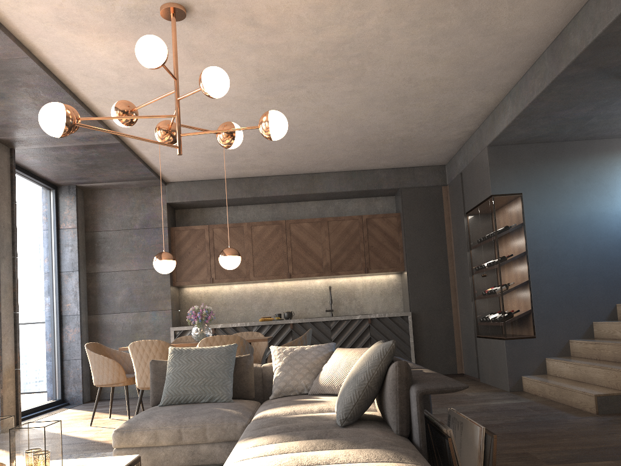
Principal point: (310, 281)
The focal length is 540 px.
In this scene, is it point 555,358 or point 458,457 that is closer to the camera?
point 458,457

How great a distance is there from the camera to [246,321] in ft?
26.6

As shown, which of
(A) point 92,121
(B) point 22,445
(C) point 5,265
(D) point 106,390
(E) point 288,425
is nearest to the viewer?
(B) point 22,445

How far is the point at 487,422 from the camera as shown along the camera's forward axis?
4334 mm

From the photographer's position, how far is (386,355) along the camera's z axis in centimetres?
267

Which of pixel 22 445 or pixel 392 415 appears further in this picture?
pixel 392 415

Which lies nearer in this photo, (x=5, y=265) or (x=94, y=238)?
(x=5, y=265)

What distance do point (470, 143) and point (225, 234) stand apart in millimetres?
3605

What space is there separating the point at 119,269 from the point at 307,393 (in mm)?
4789

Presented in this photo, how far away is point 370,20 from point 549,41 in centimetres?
159

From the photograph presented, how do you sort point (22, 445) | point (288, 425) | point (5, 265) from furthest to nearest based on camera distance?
point (5, 265)
point (288, 425)
point (22, 445)

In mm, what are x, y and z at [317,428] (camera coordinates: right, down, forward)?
(34, 720, 2643)

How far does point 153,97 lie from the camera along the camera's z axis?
4.94 metres

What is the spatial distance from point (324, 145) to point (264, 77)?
2009 millimetres

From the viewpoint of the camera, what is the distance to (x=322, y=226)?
25.8ft

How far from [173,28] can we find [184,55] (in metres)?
0.64

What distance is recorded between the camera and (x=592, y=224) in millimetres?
6002

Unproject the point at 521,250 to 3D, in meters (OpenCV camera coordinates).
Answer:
(2.35, -0.36, 5.98)

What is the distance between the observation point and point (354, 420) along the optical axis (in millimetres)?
2660

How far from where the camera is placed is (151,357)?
4.84 metres

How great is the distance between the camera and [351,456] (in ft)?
6.68

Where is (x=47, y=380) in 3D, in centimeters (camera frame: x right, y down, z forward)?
(-339, 127, 691)

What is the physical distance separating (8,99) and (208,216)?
3.75 metres
